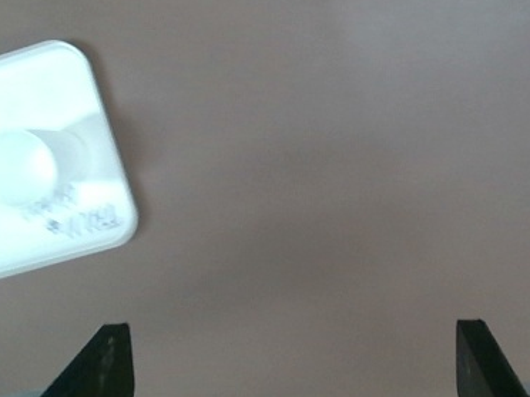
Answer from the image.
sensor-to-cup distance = 50.9 cm
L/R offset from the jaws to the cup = left 27.3 cm
